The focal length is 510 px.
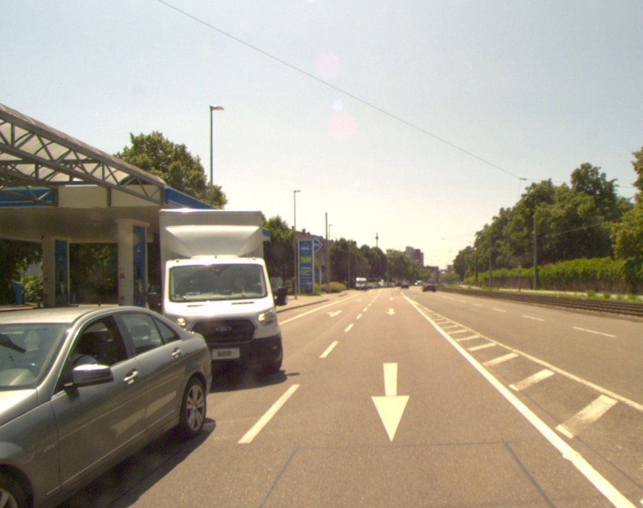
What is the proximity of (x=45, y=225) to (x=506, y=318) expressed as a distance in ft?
78.9

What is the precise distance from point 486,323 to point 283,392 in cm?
1238

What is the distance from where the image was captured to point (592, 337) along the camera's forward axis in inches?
522

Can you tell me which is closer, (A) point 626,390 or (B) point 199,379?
(B) point 199,379

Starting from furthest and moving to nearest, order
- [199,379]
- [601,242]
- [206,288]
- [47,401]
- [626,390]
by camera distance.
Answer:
[601,242] > [206,288] > [626,390] > [199,379] > [47,401]

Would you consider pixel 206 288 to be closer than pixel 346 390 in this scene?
No

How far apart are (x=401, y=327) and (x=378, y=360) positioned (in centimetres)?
733

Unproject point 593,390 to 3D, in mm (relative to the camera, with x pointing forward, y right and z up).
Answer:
(6887, 3954, -1983)

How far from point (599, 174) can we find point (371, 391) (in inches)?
2954

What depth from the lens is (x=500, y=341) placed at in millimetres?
12990

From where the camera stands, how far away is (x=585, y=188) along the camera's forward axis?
7140cm

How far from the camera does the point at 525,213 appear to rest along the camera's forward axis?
76.3 metres

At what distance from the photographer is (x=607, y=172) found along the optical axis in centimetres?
6887

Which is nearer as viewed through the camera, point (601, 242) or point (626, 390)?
point (626, 390)

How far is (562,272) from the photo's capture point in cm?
5655

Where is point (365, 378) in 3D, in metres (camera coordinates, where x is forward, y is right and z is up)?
(8.84, 0.81, -2.20)

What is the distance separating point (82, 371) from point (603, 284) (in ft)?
168

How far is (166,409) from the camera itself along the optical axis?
195 inches

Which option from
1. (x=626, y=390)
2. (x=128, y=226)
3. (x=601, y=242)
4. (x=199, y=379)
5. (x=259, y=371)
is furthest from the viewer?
(x=601, y=242)

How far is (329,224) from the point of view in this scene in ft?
231

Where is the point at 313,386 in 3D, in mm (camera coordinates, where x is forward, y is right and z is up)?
(8457, -88, -2204)

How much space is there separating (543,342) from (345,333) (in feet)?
21.9

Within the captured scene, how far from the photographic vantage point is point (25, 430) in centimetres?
326
